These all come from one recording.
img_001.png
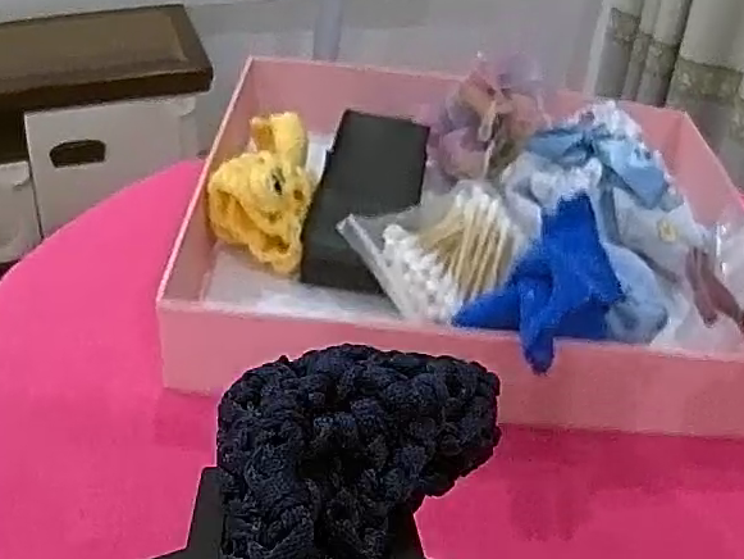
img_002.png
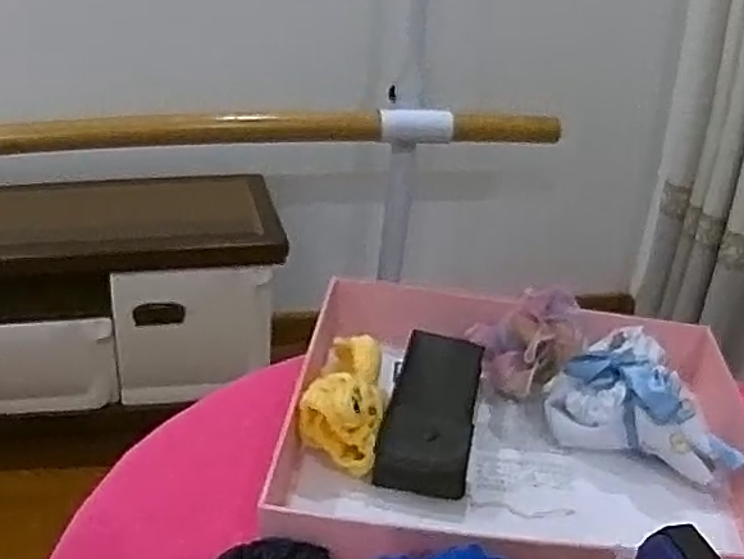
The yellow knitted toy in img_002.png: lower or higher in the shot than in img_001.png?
lower
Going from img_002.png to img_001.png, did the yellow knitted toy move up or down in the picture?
up
